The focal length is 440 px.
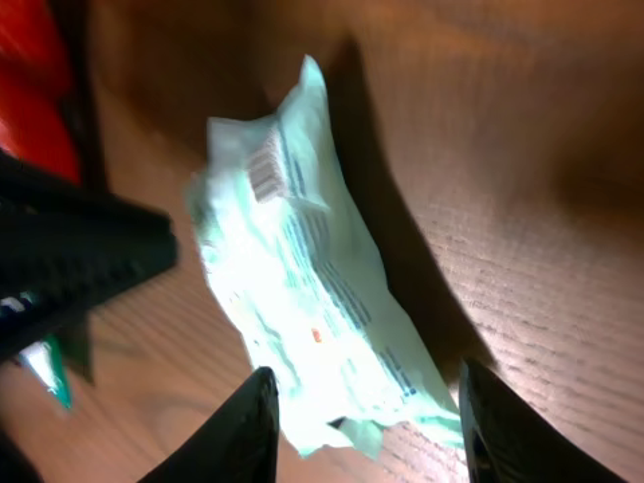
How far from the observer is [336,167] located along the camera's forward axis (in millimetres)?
146

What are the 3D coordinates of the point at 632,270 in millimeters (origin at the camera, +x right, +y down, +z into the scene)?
(85, 8, 112)

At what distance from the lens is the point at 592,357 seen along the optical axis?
4.81 inches

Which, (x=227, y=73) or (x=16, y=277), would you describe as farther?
(x=227, y=73)

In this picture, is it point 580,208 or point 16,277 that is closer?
point 580,208

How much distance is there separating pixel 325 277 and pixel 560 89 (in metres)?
0.086

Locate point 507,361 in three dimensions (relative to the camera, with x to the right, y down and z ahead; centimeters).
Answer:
(6.1, 3.9, 13.7)

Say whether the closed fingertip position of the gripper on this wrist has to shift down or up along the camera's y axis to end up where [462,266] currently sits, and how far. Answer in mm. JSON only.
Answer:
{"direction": "up", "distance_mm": 26}

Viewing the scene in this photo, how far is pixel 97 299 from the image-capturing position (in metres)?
0.155

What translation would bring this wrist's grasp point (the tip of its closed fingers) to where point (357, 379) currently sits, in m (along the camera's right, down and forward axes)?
(0.004, 0.009, 0.043)

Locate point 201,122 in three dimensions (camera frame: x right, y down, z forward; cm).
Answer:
(-5.2, -5.2, 19.7)

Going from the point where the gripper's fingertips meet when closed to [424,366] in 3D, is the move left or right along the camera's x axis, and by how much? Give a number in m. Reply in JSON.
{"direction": "right", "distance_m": 0.026}

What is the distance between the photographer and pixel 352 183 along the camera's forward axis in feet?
0.519

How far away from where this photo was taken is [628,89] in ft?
0.344

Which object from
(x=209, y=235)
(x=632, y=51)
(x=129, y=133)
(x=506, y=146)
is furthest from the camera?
(x=129, y=133)

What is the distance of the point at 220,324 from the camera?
0.714 feet

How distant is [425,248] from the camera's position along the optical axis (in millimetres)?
147

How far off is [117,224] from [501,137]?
12.5cm

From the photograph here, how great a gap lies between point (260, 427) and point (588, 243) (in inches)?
3.97

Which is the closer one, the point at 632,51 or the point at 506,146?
the point at 632,51

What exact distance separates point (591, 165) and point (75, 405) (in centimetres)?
36.3

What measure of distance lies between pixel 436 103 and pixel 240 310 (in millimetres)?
99

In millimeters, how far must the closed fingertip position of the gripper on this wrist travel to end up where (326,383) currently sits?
52

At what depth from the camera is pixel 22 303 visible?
0.147 m

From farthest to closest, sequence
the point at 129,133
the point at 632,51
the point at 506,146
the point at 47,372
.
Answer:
the point at 47,372 > the point at 129,133 > the point at 506,146 > the point at 632,51

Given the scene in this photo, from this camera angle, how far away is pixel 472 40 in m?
0.125

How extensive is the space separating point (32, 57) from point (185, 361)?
6.61 inches
